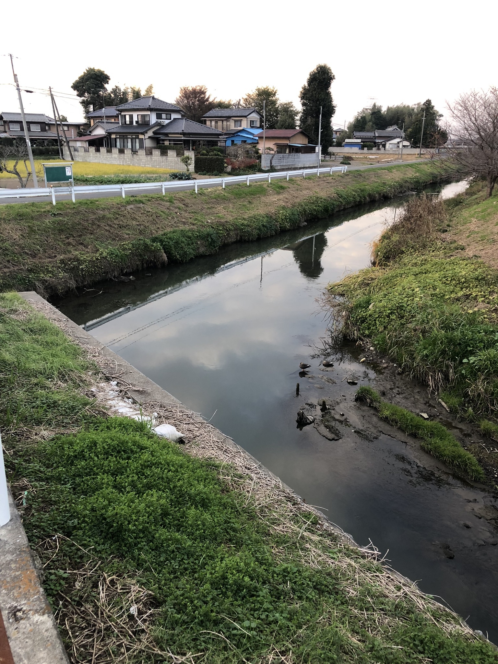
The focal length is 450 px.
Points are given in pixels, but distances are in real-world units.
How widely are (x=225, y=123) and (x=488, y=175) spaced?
4502cm

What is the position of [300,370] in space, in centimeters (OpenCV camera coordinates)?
(103, 78, 915)

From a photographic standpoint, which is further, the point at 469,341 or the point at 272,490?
the point at 469,341

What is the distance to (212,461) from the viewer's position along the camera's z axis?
4941 millimetres

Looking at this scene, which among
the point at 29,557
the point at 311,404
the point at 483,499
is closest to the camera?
the point at 29,557

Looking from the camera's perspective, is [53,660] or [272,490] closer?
[53,660]

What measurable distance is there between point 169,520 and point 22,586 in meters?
1.11

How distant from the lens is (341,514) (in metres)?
5.59

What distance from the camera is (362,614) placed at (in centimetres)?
331

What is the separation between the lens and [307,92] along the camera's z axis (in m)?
55.3

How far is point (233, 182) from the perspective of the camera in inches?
1039

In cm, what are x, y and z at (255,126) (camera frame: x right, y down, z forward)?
(96, -2823, 6206)

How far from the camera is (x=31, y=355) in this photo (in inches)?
253

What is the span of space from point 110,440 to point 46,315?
5695 mm

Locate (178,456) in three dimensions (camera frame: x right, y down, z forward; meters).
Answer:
(-0.72, 1.28, 4.65)

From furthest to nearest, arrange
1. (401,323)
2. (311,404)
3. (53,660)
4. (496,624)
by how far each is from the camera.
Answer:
(401,323)
(311,404)
(496,624)
(53,660)

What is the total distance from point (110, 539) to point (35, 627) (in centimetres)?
81

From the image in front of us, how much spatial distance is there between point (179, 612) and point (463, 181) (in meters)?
53.7

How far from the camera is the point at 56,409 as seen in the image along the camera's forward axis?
5.14m

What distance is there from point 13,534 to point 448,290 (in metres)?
9.77

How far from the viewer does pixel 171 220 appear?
58.2 ft

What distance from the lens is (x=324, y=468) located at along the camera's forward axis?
6379mm

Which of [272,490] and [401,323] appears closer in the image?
[272,490]
